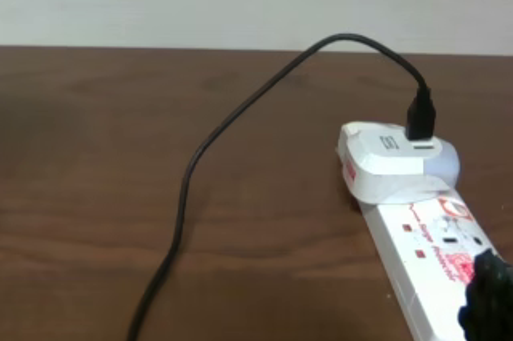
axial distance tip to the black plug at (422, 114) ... 9.3 inches
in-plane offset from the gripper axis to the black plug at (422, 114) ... right by 5.8 inches / down by 2.3 inches
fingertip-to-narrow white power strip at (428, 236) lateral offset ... right by 5.6 inches
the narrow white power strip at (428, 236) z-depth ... 12.3 inches
